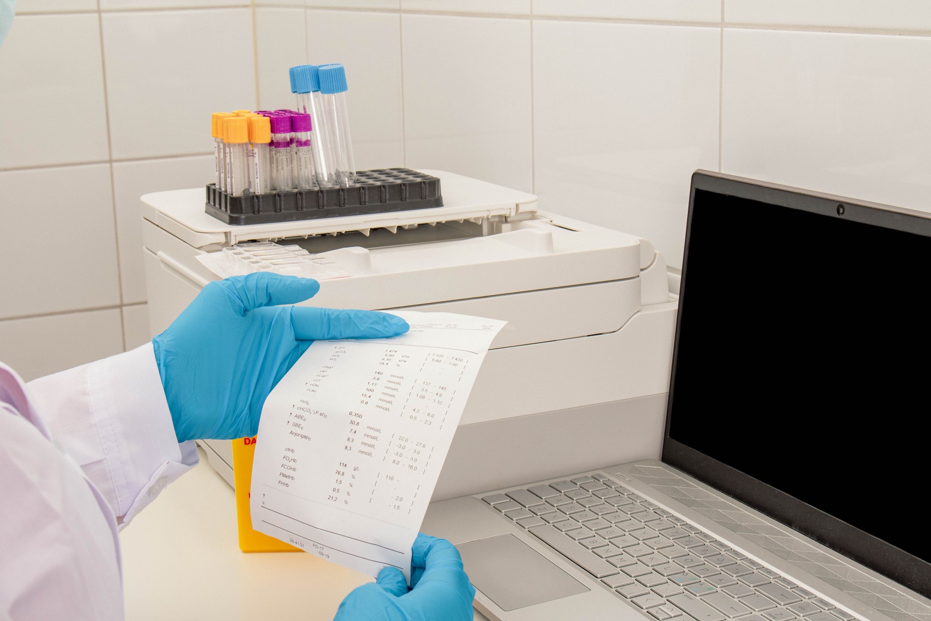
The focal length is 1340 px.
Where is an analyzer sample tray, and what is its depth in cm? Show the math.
Position in the image: (331, 200)
Endpoints: (207, 211), (440, 189)
Apparent span = sqrt((440 - 207)**2 + (211 - 189)**2) = 234 px
Physical span ~ 18.8 cm
Depth = focal length * physical span / apparent span = 1340 * 18.8 / 234 = 107.7 cm
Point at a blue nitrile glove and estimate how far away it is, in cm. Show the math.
Position in the image: (247, 349)
Endpoints: (165, 394), (394, 316)
Apparent span = sqrt((394 - 165)**2 + (394 - 316)**2) = 242 px
Physical span ~ 16.6 cm
Depth = focal length * physical span / apparent span = 1340 * 16.6 / 242 = 91.9 cm
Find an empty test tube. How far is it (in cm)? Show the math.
Position in the image: (316, 120)
Endpoints: (302, 65), (329, 187)
Apparent span = sqrt((329 - 302)**2 + (187 - 65)**2) = 125 px
Physical span ~ 10.4 cm
Depth = focal length * physical span / apparent span = 1340 * 10.4 / 125 = 111.5 cm
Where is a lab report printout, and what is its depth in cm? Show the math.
Position in the image: (365, 439)
Endpoints: (292, 544), (453, 315)
Apparent span = sqrt((453 - 292)**2 + (544 - 315)**2) = 280 px
Physical span ~ 17.3 cm
Depth = focal length * physical span / apparent span = 1340 * 17.3 / 280 = 82.8 cm
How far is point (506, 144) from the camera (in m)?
1.346
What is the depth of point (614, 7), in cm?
115.1
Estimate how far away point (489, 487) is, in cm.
102.3
